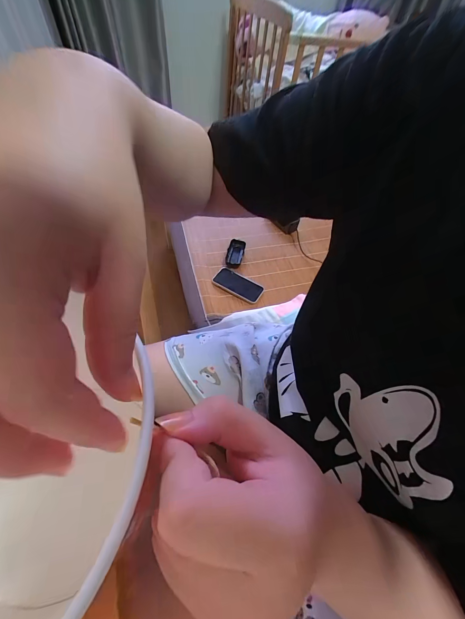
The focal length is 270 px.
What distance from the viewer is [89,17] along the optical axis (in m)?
0.968

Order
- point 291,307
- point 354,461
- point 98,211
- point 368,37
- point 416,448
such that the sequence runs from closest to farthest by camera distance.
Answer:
point 98,211 < point 416,448 < point 354,461 < point 291,307 < point 368,37

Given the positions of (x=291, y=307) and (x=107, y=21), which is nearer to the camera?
(x=291, y=307)

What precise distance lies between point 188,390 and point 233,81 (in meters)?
1.961

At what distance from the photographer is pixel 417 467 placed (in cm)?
21.9

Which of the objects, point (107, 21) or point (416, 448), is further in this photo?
point (107, 21)

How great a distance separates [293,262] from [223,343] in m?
0.472

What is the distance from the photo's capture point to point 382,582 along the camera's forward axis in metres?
0.186

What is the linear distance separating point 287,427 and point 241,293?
0.465 meters

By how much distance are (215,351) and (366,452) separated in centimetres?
28.5

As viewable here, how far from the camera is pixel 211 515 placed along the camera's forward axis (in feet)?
0.282

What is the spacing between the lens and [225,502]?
0.089 metres

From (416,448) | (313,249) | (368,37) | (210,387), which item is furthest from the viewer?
(368,37)

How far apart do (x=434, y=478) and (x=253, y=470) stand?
178mm

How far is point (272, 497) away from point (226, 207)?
0.957ft

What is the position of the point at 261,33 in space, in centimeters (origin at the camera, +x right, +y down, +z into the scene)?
(14.1, -135.3, 130.4)

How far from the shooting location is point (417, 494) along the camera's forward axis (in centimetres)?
22.5

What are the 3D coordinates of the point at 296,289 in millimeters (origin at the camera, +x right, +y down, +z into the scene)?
(193, -59, 797)

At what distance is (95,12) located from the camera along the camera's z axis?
3.050 feet

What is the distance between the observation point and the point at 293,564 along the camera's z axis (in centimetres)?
9.0

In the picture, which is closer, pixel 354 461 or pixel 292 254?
pixel 354 461

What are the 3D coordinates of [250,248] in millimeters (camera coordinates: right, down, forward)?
(59, -202, 879)

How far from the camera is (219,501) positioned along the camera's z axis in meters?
0.089
